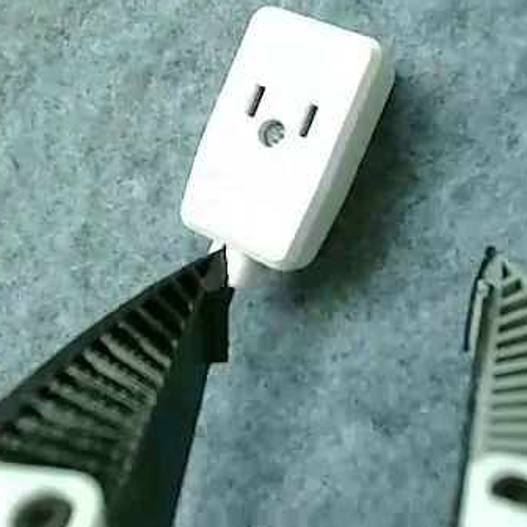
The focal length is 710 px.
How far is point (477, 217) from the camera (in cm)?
14.7
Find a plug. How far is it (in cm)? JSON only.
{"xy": [308, 83], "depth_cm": 14.0}
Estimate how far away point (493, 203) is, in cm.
14.6
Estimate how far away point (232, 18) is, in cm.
16.9
